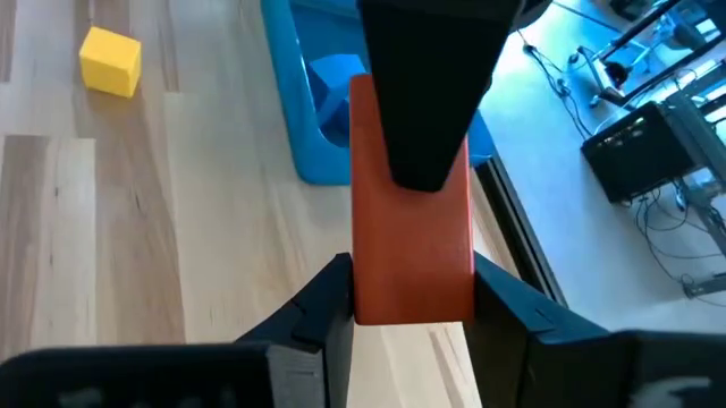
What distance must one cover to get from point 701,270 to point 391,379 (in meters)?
3.046

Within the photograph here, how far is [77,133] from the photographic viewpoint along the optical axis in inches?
9.55

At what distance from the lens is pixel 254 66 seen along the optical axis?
34.4 cm

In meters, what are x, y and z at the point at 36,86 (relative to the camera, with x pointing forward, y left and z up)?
(0.243, 0.222, 0.079)

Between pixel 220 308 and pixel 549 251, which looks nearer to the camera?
pixel 220 308

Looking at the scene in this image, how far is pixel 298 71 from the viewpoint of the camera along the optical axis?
28.6 cm

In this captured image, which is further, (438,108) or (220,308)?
(220,308)

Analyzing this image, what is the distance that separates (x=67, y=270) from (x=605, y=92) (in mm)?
3511

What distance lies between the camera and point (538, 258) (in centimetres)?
39.4

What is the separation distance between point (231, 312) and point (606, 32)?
4738mm

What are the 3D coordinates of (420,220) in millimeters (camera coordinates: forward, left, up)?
(88, -12, -4)

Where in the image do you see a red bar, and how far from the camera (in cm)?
[411, 215], 8.8 cm

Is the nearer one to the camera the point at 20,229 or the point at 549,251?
the point at 20,229

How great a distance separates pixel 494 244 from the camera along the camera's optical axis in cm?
39.4

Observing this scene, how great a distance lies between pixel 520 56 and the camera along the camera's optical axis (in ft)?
8.918

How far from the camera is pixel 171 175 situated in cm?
26.1

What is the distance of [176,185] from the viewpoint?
10.19 inches

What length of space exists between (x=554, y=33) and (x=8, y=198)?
383.8 cm
